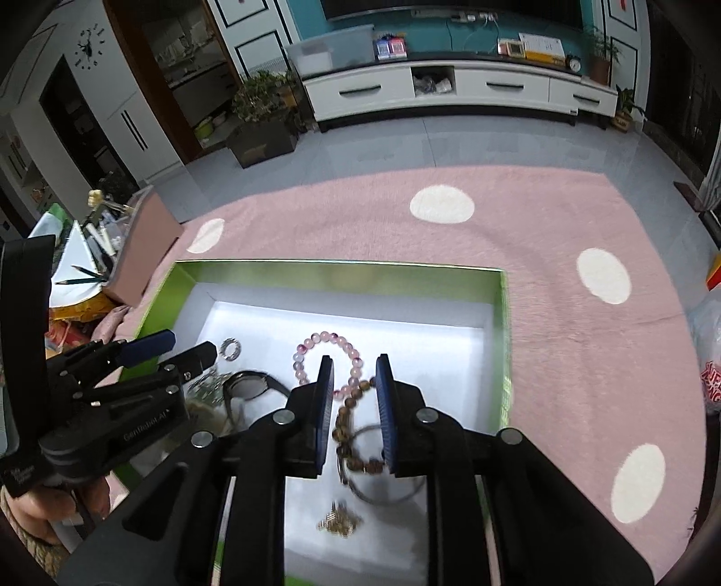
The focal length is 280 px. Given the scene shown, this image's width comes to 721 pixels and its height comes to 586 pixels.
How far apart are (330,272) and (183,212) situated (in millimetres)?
1702

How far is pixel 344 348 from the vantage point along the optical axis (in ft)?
0.70

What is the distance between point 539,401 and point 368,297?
150 millimetres

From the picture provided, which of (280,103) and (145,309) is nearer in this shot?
(145,309)

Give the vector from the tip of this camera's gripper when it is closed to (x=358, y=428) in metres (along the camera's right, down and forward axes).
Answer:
(0.000, 0.058, 0.049)

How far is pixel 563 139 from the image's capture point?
1060mm

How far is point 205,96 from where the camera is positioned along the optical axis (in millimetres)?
2175

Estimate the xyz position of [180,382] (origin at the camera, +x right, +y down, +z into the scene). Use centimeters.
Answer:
(-9.8, 5.0, 12.7)

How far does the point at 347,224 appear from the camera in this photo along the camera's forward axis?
303mm

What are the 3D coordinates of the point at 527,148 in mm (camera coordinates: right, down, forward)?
(852, -723, 1054)

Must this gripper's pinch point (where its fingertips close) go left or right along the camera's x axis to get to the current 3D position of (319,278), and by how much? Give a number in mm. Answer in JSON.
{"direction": "left", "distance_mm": 27}

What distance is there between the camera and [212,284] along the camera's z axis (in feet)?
0.81

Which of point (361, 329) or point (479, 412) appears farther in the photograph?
point (361, 329)

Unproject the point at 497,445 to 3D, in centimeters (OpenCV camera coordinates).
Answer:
(4.1, 4.5, 6.5)

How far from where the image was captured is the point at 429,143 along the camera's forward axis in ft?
3.93

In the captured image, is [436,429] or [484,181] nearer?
[436,429]

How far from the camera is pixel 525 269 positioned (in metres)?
0.22

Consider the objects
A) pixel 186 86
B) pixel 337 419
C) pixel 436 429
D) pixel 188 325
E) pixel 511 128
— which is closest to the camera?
pixel 436 429

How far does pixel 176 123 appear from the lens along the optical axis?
5.809ft

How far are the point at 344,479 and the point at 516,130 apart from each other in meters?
1.68

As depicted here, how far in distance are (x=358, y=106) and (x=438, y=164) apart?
2.180ft

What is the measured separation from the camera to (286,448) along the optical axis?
7.0cm

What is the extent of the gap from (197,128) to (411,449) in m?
3.25

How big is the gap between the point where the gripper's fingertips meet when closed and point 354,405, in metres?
0.07

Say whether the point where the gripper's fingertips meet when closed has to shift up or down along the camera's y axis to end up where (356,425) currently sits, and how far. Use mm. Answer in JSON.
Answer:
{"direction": "down", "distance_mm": 57}

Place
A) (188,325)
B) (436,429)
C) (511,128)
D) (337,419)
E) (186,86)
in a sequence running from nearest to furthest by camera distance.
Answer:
(436,429), (337,419), (188,325), (511,128), (186,86)

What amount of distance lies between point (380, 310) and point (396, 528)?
0.16 m
